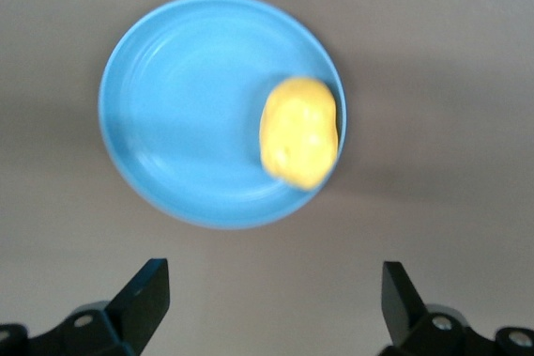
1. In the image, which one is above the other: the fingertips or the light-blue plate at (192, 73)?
the light-blue plate at (192, 73)
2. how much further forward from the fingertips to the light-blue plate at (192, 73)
approximately 15.2 cm
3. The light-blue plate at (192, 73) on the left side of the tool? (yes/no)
yes
